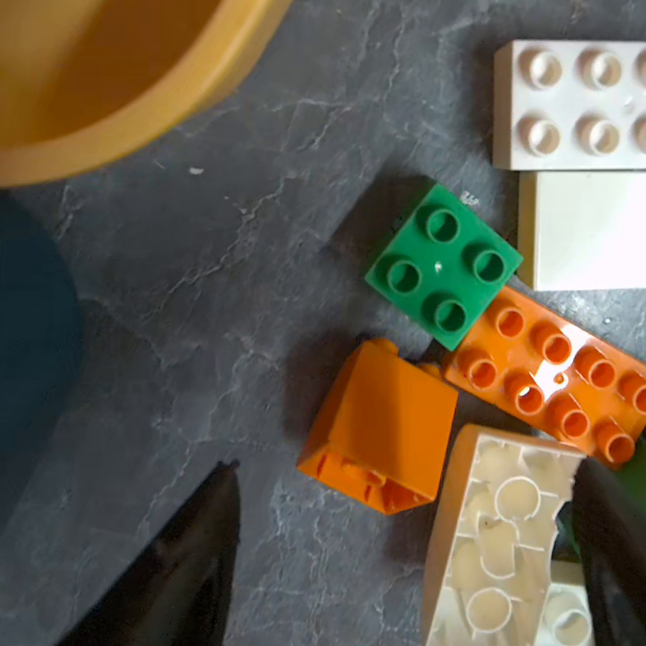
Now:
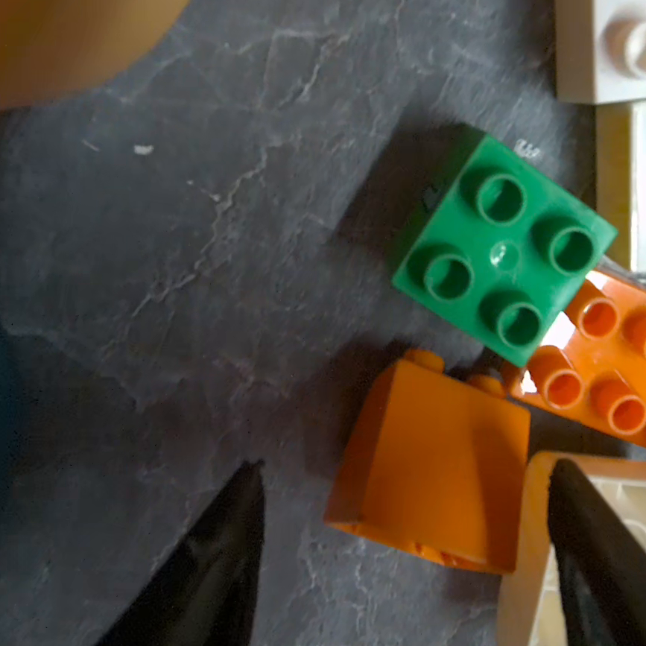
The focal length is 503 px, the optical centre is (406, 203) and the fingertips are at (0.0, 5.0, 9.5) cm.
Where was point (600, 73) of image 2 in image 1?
[514, 150]
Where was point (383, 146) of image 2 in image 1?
[367, 186]
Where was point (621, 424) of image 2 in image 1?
[525, 407]
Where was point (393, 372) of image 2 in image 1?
[359, 350]
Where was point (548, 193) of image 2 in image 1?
[477, 226]
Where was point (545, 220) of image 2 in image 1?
[473, 244]
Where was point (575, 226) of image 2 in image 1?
[493, 250]
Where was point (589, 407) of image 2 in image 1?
[502, 393]
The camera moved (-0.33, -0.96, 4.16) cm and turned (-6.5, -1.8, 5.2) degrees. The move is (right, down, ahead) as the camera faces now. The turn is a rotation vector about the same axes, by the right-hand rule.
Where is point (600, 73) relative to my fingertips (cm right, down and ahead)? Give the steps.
Same point in image 1: (514, 150)
Lens distortion: small
With the camera's turn undone = (514, 150) rotated by (6.5, 1.8, -5.2) degrees = (525, 80)
Parallax in x = 525 − 600 = -75 px
Pixels from centre = 525 − 406 = 119 px
Depth = (focal length × move right − pixels from centre × move ahead) / parallax = (503 × (-0.33) − 119 × 4.16) / (-75) = (-165.99 − 495.04) / (-75) = -661.03 / (-75) = 8.8 cm
Right of the camera ≈ 3.4 cm
Down from the camera ≈ -2.1 cm
From the fingertips = (right, down, depth) − fingertips = (3.4, -2.1, 8.8) − (0.0, 5.0, 9.5) = (3.4, -7.1, -0.7) cm
Between the fingers? no
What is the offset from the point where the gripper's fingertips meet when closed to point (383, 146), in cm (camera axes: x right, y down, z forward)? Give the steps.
Same point in image 1: (367, 186)
Lens distortion: small, but non-square pixels can throw off triangulation
Depth by eye ≈ 10.6 cm
Right of the camera = (x − centre x) × depth / focal length = (383 − 406) × 10.6 / 503 = -0.5 cm
Down from the camera = (y − centre y) × depth / focal length = (146 − 203) × 10.6 / 503 = -1.2 cm
From the fingertips = (right, down, depth) − fingertips = (-0.5, -1.2, 10.6) − (0.0, 5.0, 9.5) = (-0.5, -6.2, 1.1) cm
Between the fingers? no
